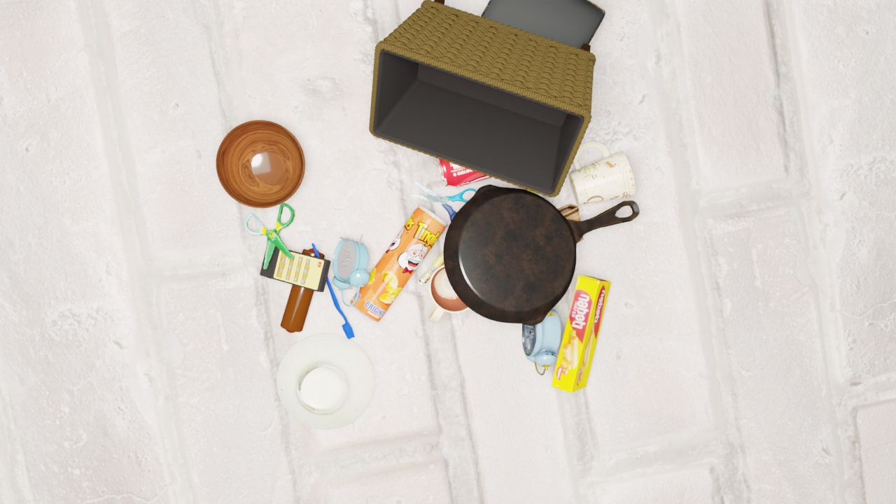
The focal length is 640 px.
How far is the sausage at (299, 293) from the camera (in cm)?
113.4
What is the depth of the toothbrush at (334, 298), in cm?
112.9
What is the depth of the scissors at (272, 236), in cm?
112.0
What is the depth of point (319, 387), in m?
1.104
